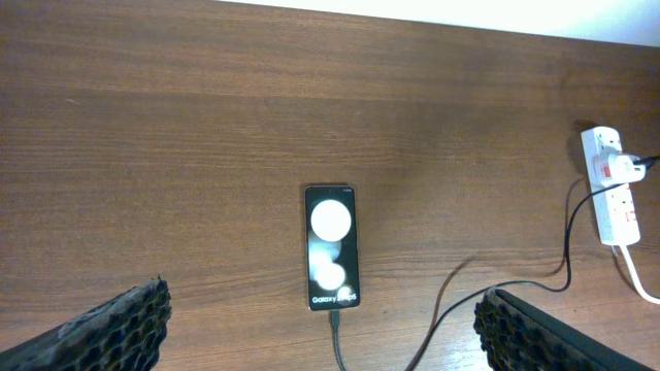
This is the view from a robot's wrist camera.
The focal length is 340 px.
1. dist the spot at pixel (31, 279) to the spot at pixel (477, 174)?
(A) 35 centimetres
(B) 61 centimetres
B
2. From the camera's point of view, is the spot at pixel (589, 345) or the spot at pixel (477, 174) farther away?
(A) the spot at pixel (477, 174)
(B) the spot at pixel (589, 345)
A
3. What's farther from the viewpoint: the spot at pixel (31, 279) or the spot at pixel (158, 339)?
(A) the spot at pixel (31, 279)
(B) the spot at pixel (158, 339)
A
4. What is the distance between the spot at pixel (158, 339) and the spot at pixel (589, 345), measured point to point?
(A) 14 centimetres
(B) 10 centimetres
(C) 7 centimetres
B
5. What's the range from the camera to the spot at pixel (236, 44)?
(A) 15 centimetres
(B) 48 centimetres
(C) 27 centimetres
B
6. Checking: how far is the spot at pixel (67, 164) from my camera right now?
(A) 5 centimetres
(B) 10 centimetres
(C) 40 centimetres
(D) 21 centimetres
C
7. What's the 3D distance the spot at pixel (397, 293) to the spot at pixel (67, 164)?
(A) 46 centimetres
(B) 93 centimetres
A
